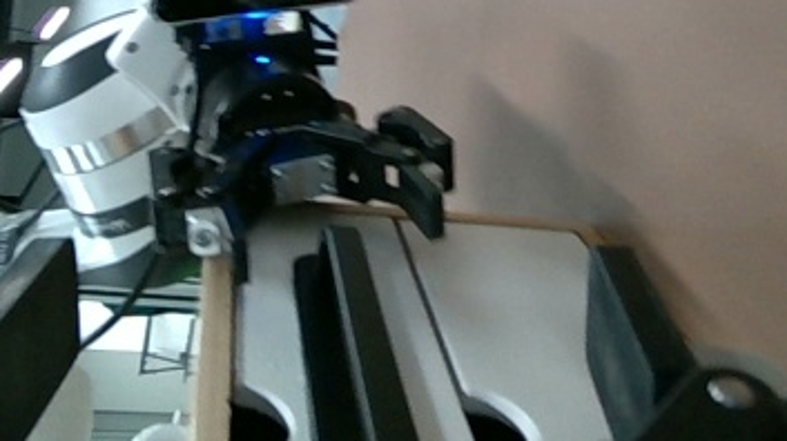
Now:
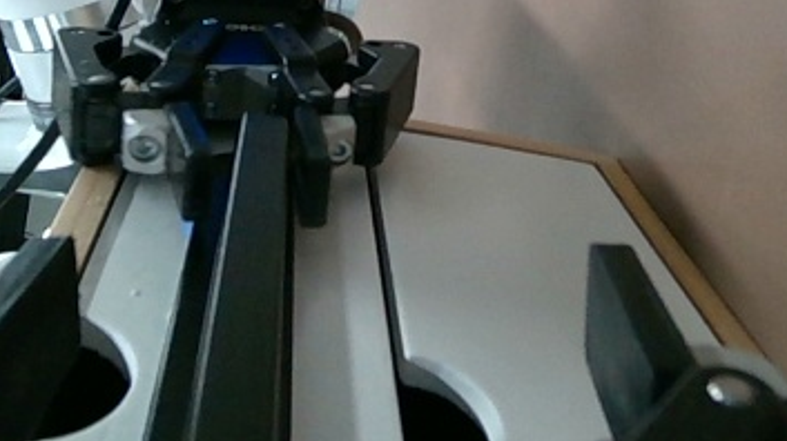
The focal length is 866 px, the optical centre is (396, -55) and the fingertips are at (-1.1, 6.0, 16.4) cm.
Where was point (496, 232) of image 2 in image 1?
[510, 293]
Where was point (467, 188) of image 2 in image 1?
[481, 258]
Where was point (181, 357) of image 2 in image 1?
[328, 408]
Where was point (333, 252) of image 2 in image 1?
[396, 319]
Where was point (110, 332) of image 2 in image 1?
[265, 395]
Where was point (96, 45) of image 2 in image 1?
[172, 163]
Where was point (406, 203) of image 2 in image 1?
[438, 273]
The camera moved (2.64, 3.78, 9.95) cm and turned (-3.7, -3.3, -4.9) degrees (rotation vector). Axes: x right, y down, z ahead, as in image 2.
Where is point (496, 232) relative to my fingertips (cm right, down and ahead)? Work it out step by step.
Match in image 1: (510, 293)
Lens distortion: small
Without the rotation = (510, 293) rotated by (3.7, 3.3, 4.9) degrees = (530, 243)
Parallax in x = 530 - 496 = 34 px
Pixels from centre = 530 - 396 = 134 px
Depth = (focal length * move right - pixels from centre * move ahead) / parallax = (866 * 2.64 - 134 * 9.95) / 34 = (2286.24 - 1333.3) / 34 = 952.94 / 34 = 28.0 cm
Right of the camera = (x - centre x) * depth / focal length = (496 - 396) * 28.0 / 866 = 3.2 cm
Down from the camera = (y - centre y) * depth / focal length = (232 - (-55)) * 28.0 / 866 = 9.3 cm
From the fingertips = (right, down, depth) - fingertips = (3.2, 9.3, 28.0) - (-1.1, 6.0, 16.4) = (4.3, 3.3, 11.6) cm
Between the fingers? no
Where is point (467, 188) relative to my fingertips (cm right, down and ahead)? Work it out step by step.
Match in image 1: (481, 258)
Lens distortion: small
Without the rotation = (481, 258) rotated by (3.7, 3.3, 4.9) degrees = (505, 206)
Parallax in x = 505 - 467 = 38 px
Pixels from centre = 505 - 396 = 109 px
Depth = (focal length * move right - pixels from centre * move ahead) / parallax = (866 * 2.64 - 109 * 9.95) / 38 = (2286.24 - 1084.55) / 38 = 1201.69 / 38 = 31.6 cm
Right of the camera = (x - centre x) * depth / focal length = (467 - 396) * 31.6 / 866 = 2.6 cm
Down from the camera = (y - centre y) * depth / focal length = (188 - (-55)) * 31.6 / 866 = 8.9 cm
From the fingertips = (right, down, depth) - fingertips = (2.6, 8.9, 31.6) - (-1.1, 6.0, 16.4) = (3.7, 2.9, 15.2) cm
Between the fingers? no
